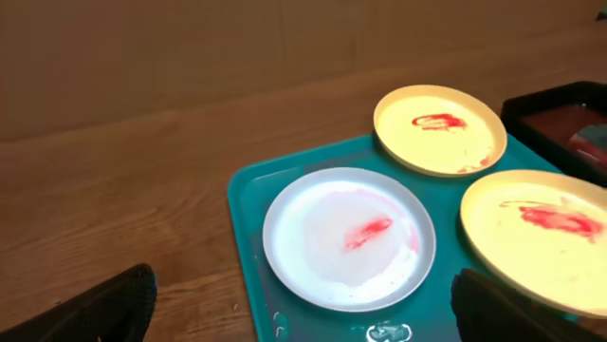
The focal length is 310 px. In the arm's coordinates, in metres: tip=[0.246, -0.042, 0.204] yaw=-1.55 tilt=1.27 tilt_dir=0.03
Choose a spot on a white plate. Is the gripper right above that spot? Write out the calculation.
White plate: at (350, 238)
Spot straight below the gripper: below the image
Gap right in the image ≈ 0.044 m
Gap up in the image ≈ 0.154 m
Image right, in the arm's axes = (cos(yaw), sin(yaw)) = (cos(-1.55), sin(-1.55)) = (0.021, -1.000)
Image up, in the arm's axes = (-sin(yaw), cos(yaw)) = (1.000, 0.021)
Move = gap right × image right + gap up × image up = 0.044 × (0.021, -1.000) + 0.154 × (1.000, 0.021) = (0.155, -0.041) m
Target = tip + move = (0.246, -0.042) + (0.155, -0.041) = (0.401, -0.083) m
Length of the move = √(0.155² + (-0.041)²) = 0.160 m
Lined up (within 0.02 m)? 0.160 ≥ 0.02, so no
